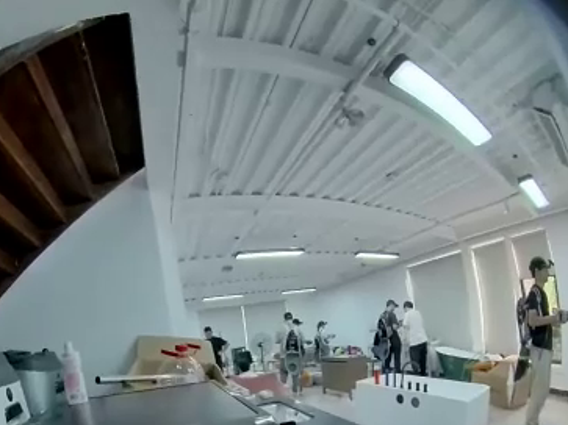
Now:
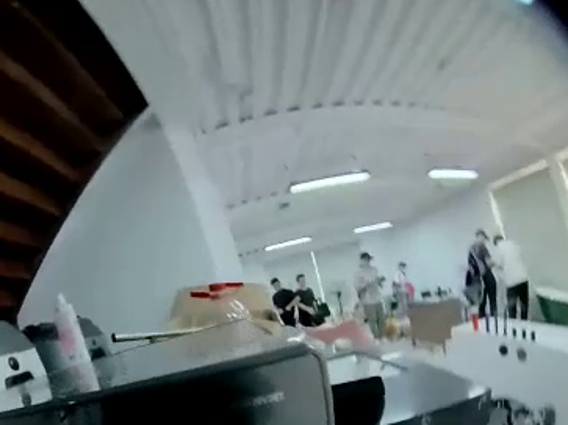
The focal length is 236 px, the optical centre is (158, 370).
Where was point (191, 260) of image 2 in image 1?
[150, 311]
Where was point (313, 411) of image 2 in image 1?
out of view
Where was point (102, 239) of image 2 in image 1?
[74, 279]
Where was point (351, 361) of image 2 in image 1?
[272, 408]
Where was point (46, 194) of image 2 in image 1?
[34, 225]
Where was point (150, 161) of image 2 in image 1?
[131, 219]
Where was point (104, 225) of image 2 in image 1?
[78, 266]
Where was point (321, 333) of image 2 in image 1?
[247, 382]
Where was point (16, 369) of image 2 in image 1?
[11, 400]
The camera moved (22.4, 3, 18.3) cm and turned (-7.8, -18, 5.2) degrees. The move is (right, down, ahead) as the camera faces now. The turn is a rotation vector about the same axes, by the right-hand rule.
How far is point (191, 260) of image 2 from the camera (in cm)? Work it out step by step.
Same point in image 1: (150, 311)
Lens distortion: too large to triangulate
Depth by eye ≈ 148.3 cm
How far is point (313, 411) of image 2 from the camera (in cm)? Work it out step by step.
Same point in image 1: out of view, so can't triangulate
Depth by eye ≈ 10.8 cm
